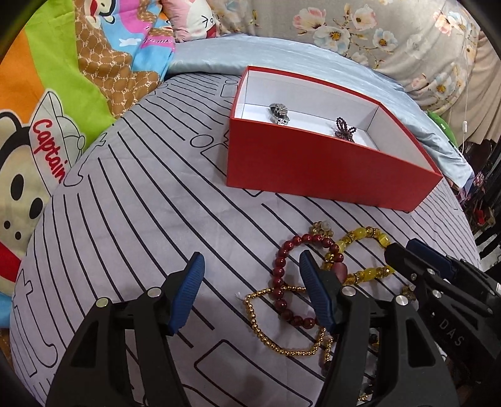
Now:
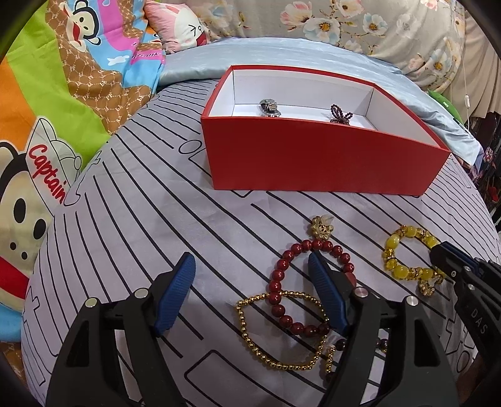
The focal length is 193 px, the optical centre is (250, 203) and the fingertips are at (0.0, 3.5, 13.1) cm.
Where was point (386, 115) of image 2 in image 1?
[386, 132]
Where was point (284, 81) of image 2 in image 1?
[294, 88]
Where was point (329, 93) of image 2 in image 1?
[336, 105]
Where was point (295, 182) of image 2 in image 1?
[301, 187]
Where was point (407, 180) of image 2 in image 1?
[399, 196]
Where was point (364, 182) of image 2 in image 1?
[362, 194]
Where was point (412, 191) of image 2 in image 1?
[404, 207]
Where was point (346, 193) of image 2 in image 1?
[345, 202]
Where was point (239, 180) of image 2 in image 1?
[251, 180]
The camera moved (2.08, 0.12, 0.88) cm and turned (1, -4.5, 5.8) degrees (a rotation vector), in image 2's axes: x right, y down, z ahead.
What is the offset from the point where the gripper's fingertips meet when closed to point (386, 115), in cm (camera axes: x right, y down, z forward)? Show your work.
In image 1: (386, 132)
Lens distortion: too large to triangulate
Depth ≈ 20.6 cm
Right of the camera ≈ 19.8 cm
Down from the camera ≈ -12.8 cm
Offset = (right, down, depth) − fingertips = (19.8, -12.8, 20.6) − (0.0, 3.5, 13.1) = (19.8, -16.3, 7.5) cm
Would closing now pinch that exact spot? no
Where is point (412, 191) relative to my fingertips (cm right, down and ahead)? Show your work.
In image 1: (404, 207)
Lens distortion: too large to triangulate
Depth ≈ 14.9 cm
Right of the camera ≈ 17.1 cm
Down from the camera ≈ -1.3 cm
Offset = (right, down, depth) − fingertips = (17.1, -1.3, 14.9) − (0.0, 3.5, 13.1) = (17.1, -4.8, 1.8) cm
Would closing now pinch that exact spot? no
